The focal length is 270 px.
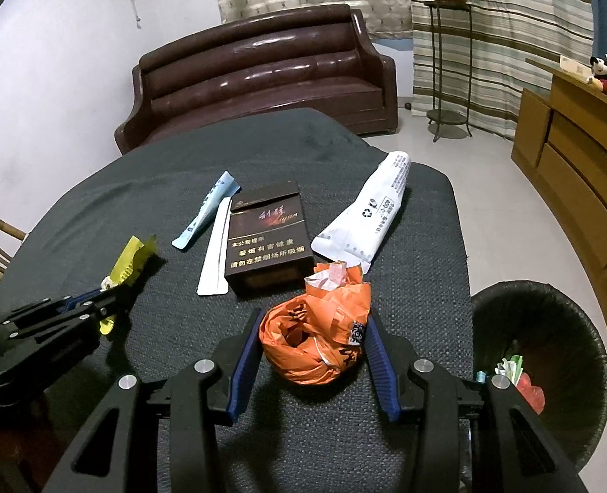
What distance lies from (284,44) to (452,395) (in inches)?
83.09

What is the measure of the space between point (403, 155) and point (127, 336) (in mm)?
241

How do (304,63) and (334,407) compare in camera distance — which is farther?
(304,63)

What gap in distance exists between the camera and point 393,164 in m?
0.179

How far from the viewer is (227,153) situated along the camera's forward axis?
1.181 ft

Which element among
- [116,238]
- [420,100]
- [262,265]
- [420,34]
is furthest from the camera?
[420,100]

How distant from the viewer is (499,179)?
1083 millimetres

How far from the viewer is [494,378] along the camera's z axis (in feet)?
0.192

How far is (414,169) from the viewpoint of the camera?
225 mm

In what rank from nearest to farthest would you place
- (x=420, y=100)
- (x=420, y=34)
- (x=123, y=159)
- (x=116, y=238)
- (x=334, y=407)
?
(x=334, y=407) → (x=116, y=238) → (x=123, y=159) → (x=420, y=34) → (x=420, y=100)

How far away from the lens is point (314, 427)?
3.90 inches

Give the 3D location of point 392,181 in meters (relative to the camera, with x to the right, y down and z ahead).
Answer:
(0.061, -0.044, 0.172)

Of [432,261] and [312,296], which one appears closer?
[312,296]

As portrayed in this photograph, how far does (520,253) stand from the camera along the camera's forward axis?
769 millimetres

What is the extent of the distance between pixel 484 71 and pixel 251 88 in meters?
1.611

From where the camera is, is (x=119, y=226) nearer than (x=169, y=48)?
Yes

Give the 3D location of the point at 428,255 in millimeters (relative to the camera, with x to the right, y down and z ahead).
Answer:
(78, 6, 154)

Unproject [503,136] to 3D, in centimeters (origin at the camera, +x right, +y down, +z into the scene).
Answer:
(138.8, -78.7, 135.8)

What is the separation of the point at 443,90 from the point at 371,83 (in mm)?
532

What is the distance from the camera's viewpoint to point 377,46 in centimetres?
156.9

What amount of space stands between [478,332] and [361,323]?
218 millimetres

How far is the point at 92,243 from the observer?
0.825 feet
